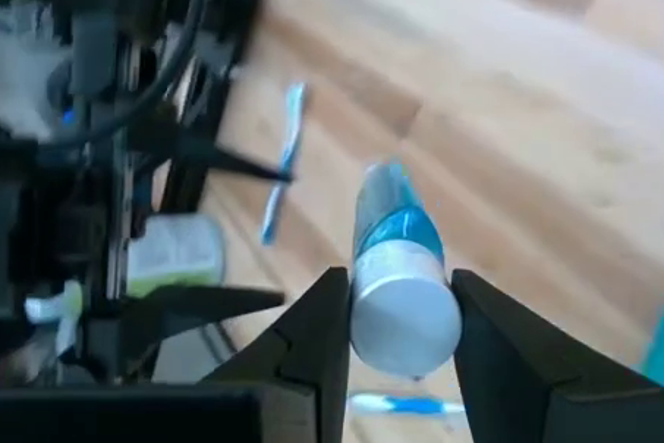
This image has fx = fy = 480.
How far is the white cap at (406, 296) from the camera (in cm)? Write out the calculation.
True size ≈ 2.8 cm
Opposite edges: (406, 241), (406, 376)
Size in the image = 376 - 241 = 135 px
Depth = focal length × true size / size in the image = 480 × 2.8 / 135 = 10.0 cm
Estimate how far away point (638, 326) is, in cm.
27.5
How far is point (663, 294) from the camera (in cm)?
26.5
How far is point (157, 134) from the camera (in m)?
0.210
